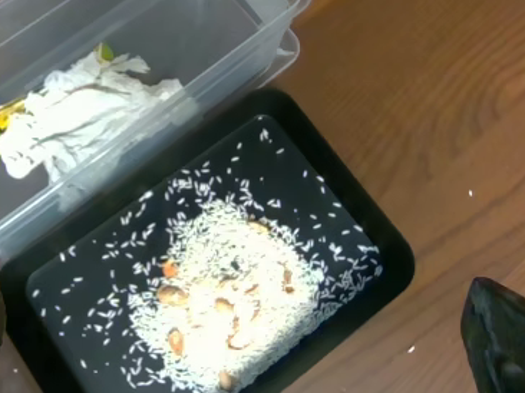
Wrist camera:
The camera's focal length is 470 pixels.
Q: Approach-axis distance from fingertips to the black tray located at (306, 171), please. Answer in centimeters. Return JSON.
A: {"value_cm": 28.4}
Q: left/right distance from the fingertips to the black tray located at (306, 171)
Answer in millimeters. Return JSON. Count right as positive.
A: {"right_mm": 66}
